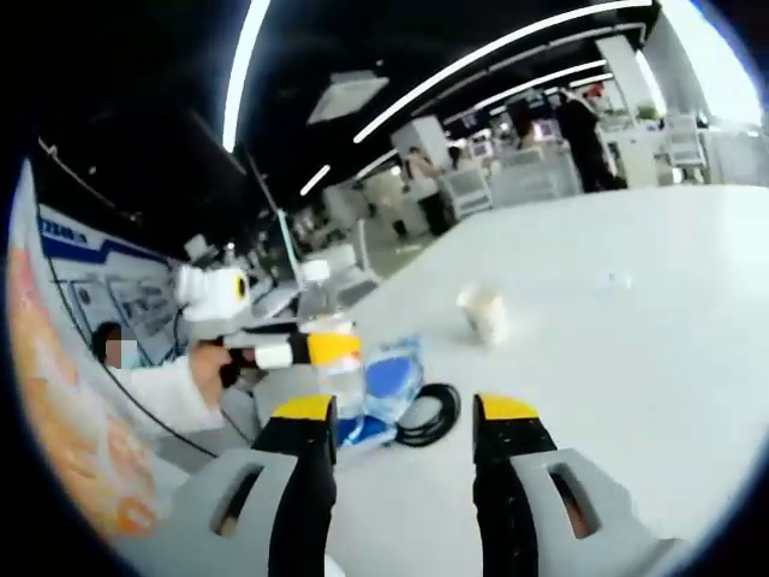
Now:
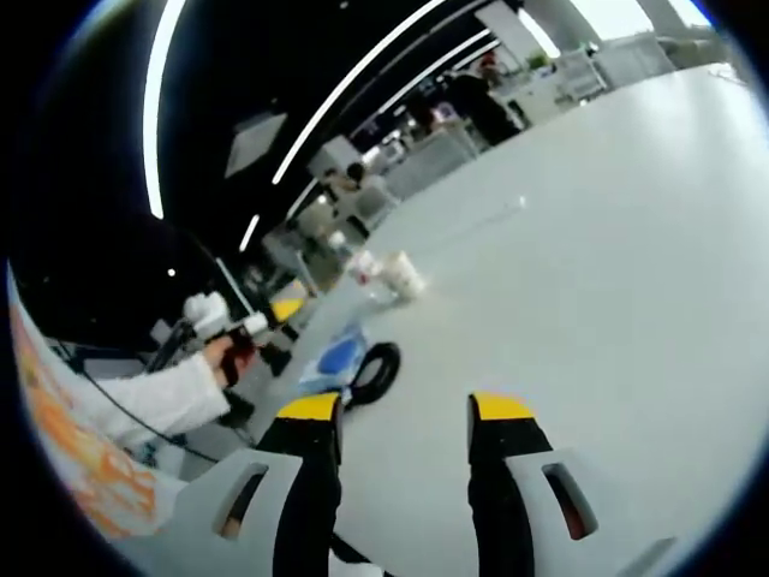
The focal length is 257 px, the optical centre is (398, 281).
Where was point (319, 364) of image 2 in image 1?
[361, 376]
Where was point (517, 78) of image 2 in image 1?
[619, 119]
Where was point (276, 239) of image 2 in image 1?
[339, 193]
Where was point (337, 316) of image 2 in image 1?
[390, 315]
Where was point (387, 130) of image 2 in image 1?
[480, 126]
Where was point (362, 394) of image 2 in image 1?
[409, 436]
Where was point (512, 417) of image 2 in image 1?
on the gripper
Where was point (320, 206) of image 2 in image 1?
[391, 176]
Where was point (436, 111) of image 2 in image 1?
[537, 125]
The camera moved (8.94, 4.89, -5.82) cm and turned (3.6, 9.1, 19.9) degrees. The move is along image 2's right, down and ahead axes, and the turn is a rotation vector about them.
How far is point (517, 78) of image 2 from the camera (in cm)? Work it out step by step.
Match in image 1: (619, 119)
Lens distortion: too large to triangulate
Depth ≈ 314.6 cm
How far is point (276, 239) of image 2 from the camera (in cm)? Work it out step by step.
Match in image 1: (339, 193)
Lens distortion: too large to triangulate
Depth ≈ 463.8 cm
